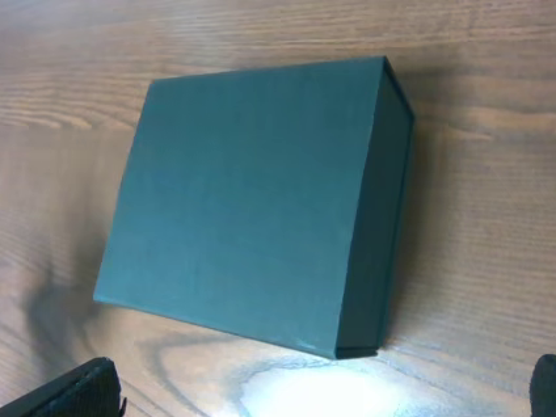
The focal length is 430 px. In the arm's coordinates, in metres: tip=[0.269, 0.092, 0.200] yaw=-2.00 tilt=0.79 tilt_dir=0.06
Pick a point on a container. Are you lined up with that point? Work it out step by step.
Container: at (257, 203)
Spot straight below the gripper: (457, 359)
Gap right in the picture ≈ -0.102 m
Gap up in the picture ≈ 0.095 m
Picture right, in the arm's axes = (cos(yaw), sin(yaw)) = (cos(-2.00), sin(-2.00)) = (-0.416, -0.909)
Picture up, in the arm's axes = (-sin(yaw), cos(yaw)) = (0.909, -0.416)
Move = gap right · picture right + gap up · picture up = -0.102 · (-0.416, -0.909) + 0.095 · (0.909, -0.416) = (0.129, 0.053) m
New position = tip + move = (0.269, 0.092) + (0.129, 0.053) = (0.398, 0.145) m
Distance to move = √(0.129² + 0.053²) = 0.139 m
Lined up (within 0.02 m)? 0.139 ≥ 0.02, so no
